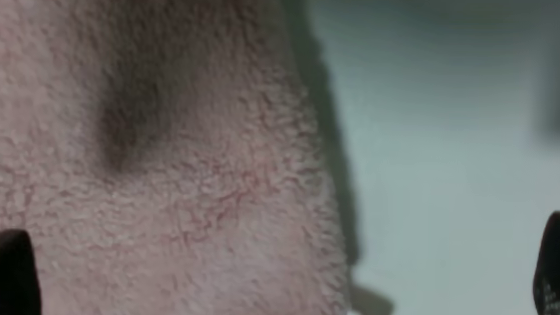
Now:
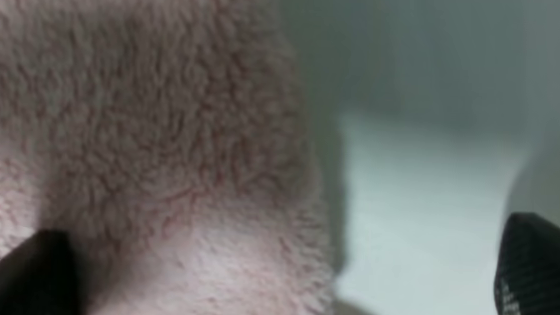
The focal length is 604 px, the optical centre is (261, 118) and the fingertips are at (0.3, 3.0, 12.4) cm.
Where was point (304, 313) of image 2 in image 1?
[324, 287]
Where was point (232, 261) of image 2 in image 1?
[269, 247]
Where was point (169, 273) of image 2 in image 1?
[223, 258]
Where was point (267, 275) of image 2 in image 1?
[295, 257]
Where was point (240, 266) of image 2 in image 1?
[275, 251]
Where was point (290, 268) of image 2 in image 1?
[312, 251]
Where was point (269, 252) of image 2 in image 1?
[296, 238]
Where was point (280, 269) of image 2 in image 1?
[305, 251]
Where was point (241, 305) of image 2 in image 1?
[277, 284]
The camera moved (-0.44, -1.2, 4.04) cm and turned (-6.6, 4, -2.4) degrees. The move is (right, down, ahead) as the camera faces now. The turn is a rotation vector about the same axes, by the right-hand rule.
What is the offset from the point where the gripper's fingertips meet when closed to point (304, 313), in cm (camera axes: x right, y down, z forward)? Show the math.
Match in image 1: (324, 287)
Lens distortion: small
Corrected for the turn = (324, 287) rotated by (6.6, -4, 2.4) degrees = (275, 215)
Disparity in y = 215 − 313 = -98 px
Pixels from centre = 215 − 118 = 97 px
Depth = (focal length × move down − pixels from centre × move ahead) ÷ disparity = (604 × (-1.2) − 97 × 4.04) ÷ (-98) = (-724.8 − 391.88) ÷ (-98) = -1116.68 ÷ (-98) = 11.4 cm
Right of the camera = (x − centre x) × depth ÷ focal length = (304 − 261) × 11.4 ÷ 604 = 0.8 cm
Down from the camera = (y − centre y) × depth ÷ focal length = (313 − 118) × 11.4 ÷ 604 = 3.7 cm
Offset = (right, down, depth) − fingertips = (0.8, 3.7, 11.4) − (0.3, 3.0, 12.4) = (0.5, 0.7, -1.0) cm
If I closed now, would that point be between the fingertips? yes
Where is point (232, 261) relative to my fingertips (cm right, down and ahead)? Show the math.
Match in image 1: (269, 247)
Lens distortion: small
Corrected for the turn = (269, 247) rotated by (6.6, -4, 2.4) degrees = (223, 175)
Disparity in y = 175 − 261 = -86 px
Pixels from centre = 175 − 118 = 57 px
Depth = (focal length × move down − pixels from centre × move ahead) ÷ disparity = (604 × (-1.2) − 57 × 4.04) ÷ (-86) = (-724.8 − 230.28) ÷ (-86) = -955.08 ÷ (-86) = 11.1 cm
Right of the camera = (x − centre x) × depth ÷ focal length = (232 − 261) × 11.1 ÷ 604 = -0.5 cm
Down from the camera = (y − centre y) × depth ÷ focal length = (261 − 118) × 11.1 ÷ 604 = 2.6 cm
Offset = (right, down, depth) − fingertips = (-0.5, 2.6, 11.1) − (0.3, 3.0, 12.4) = (-0.8, -0.4, -1.3) cm
If I closed now, would that point be between the fingertips? yes
